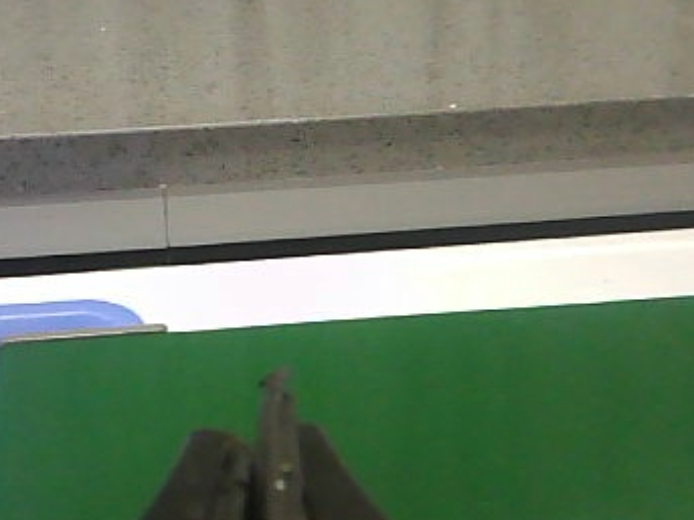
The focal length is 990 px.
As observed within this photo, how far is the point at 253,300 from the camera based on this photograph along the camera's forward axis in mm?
586

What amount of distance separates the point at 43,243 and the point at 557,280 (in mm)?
315

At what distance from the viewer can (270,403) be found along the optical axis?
0.131 meters

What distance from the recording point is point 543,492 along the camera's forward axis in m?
0.362

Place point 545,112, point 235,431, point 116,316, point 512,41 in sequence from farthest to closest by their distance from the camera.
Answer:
1. point 512,41
2. point 545,112
3. point 116,316
4. point 235,431

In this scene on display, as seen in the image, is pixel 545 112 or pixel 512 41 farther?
pixel 512 41

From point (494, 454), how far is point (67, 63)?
42.5 centimetres

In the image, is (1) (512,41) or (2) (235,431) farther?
(1) (512,41)

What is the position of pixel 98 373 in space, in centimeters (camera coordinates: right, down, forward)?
(-10.5, 4.8, 41.2)

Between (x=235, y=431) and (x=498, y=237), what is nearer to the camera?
(x=235, y=431)

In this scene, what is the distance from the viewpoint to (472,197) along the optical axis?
24.91 inches

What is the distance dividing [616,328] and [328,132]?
21.8 centimetres

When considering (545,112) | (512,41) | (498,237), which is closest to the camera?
(545,112)

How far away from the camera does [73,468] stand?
0.364 metres

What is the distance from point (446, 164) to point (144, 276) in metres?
0.198

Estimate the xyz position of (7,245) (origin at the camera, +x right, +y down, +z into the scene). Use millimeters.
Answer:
(-210, -9, 598)

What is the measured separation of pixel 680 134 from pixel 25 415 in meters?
0.427

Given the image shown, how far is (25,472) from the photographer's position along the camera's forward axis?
360 millimetres

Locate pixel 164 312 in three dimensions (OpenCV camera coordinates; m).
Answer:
(-0.107, 0.031, 0.574)

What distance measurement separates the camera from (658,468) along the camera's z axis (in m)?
0.373

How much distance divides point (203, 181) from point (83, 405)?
22.6 cm

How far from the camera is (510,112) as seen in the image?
599 mm

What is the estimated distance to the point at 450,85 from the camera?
633 millimetres
